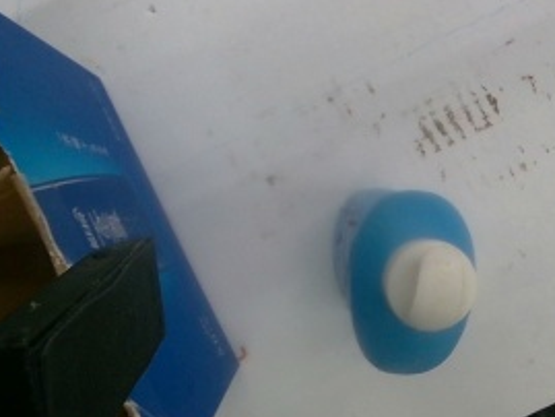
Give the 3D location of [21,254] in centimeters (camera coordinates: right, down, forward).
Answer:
(-17.6, 3.2, 32.6)

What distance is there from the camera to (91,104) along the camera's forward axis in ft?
1.023

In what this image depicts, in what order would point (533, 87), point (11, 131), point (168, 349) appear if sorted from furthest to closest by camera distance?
point (533, 87), point (168, 349), point (11, 131)

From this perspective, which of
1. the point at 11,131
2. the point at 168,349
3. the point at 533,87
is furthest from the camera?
the point at 533,87

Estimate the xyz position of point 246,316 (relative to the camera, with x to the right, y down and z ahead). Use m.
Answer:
(-0.023, 0.084, 0.350)

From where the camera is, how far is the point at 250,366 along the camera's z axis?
35.0 centimetres

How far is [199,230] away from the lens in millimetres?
351

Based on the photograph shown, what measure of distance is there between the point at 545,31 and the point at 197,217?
0.994ft

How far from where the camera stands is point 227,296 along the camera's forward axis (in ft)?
1.149

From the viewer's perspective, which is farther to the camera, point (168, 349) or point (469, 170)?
point (469, 170)

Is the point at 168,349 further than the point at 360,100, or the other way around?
the point at 360,100

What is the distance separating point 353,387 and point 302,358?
0.154ft

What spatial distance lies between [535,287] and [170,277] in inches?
10.80

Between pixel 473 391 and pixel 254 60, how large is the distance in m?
0.309

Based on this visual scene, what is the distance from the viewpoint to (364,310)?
181mm

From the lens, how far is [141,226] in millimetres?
294

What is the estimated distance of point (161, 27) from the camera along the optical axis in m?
0.351

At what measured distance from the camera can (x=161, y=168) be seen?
1.157 feet

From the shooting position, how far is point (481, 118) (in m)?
0.332

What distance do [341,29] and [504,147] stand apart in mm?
154

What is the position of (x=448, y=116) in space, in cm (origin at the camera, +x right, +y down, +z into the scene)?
(13.1, -7.0, 33.4)

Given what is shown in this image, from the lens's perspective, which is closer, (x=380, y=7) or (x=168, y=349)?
(x=168, y=349)

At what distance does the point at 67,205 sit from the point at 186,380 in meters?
0.113
